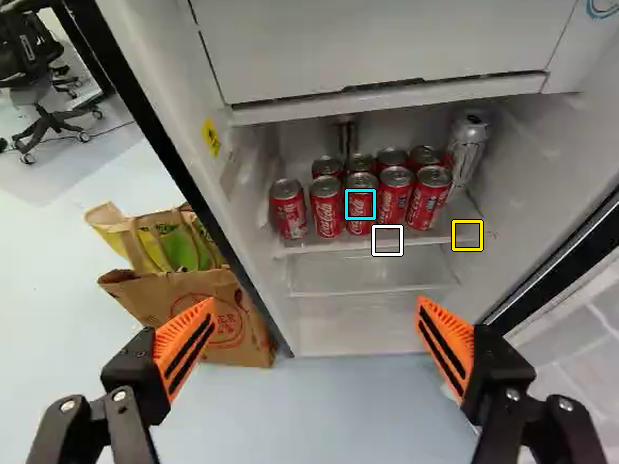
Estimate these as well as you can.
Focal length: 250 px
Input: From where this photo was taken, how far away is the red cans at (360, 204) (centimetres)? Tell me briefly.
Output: Close to 41.4 cm.
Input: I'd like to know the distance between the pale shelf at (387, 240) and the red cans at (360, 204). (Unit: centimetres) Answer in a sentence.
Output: The distance is about 9.3 cm.
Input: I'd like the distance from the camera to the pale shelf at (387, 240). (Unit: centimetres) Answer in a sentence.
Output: The depth is 45.3 cm.
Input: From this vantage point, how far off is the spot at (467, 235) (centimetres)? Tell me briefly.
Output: Maybe 44.7 cm.
